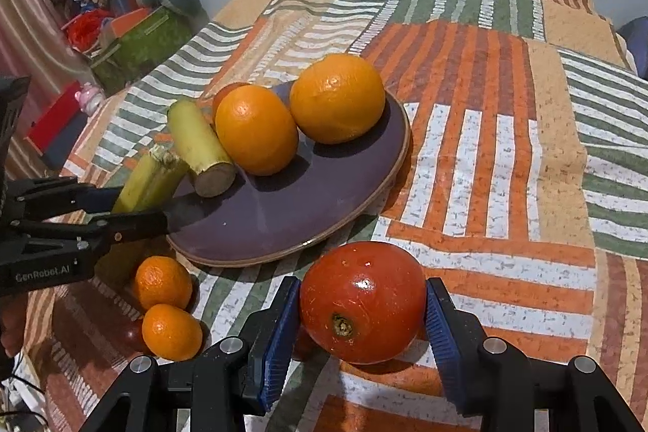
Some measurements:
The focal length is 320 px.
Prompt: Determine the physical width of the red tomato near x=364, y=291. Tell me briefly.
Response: The red tomato near x=364, y=291: about 4.4 cm.

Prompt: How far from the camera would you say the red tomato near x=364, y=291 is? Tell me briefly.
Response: 9.6 cm or so.

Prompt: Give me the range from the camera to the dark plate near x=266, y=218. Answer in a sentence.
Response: The depth is 19.2 cm.

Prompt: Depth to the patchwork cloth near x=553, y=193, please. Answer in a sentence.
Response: The depth is 16.7 cm.

